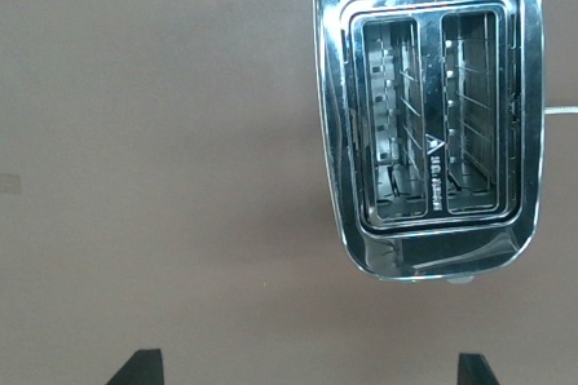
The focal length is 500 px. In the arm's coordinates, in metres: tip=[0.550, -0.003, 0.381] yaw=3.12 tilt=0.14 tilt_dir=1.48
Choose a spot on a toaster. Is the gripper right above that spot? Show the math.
Toaster: at (429, 168)
Where the gripper would land: (333, 194)
Offset right in the picture ≈ 0.069 m
Offset up in the picture ≈ 0.019 m
Picture right, in the arm's axes = (cos(yaw), sin(yaw)) = (cos(3.12), sin(3.12)) = (-1.000, 0.022)
Picture up, in the arm's axes = (-sin(yaw), cos(yaw)) = (-0.022, -1.000)
Move = offset right * picture right + offset up * picture up = 0.069 * (-1.000, 0.022) + 0.019 * (-0.022, -1.000) = (-0.069, -0.017) m
New position = tip + move = (0.550, -0.003) + (-0.069, -0.017) = (0.481, -0.020) m
Distance to move = sqrt((-0.069)^2 + (-0.017)^2) = 0.071 m
Lined up (within 0.02 m)? 0.071 >= 0.02, so no
